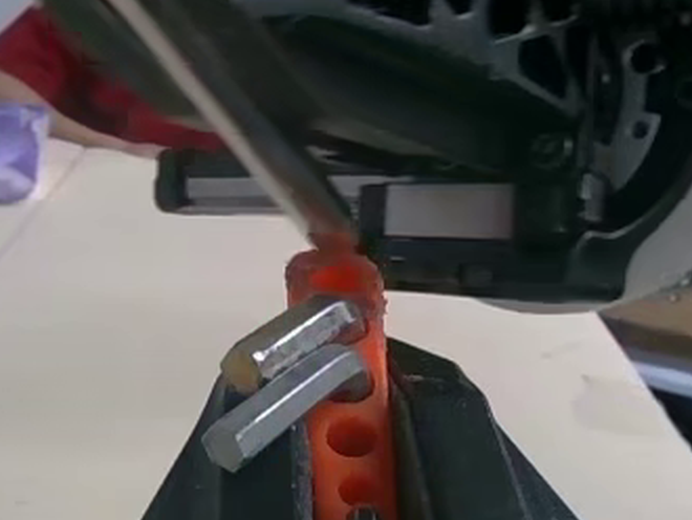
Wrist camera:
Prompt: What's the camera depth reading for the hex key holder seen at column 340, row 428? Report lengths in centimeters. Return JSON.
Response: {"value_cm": 7.7}

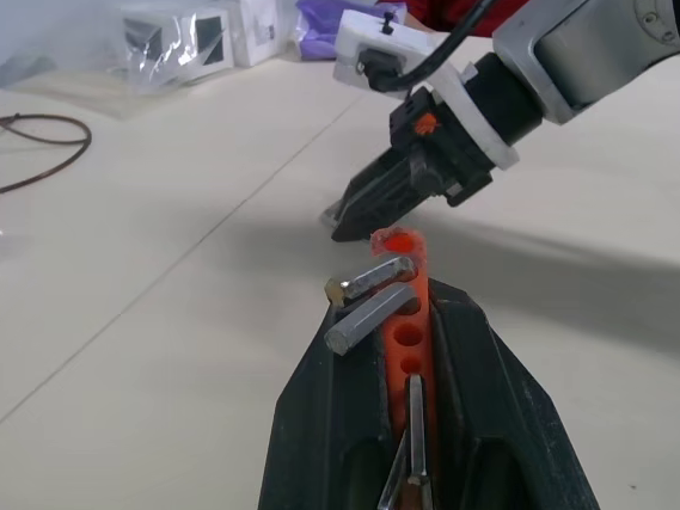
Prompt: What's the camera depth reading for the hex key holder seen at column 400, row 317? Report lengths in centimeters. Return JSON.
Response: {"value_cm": 7.7}

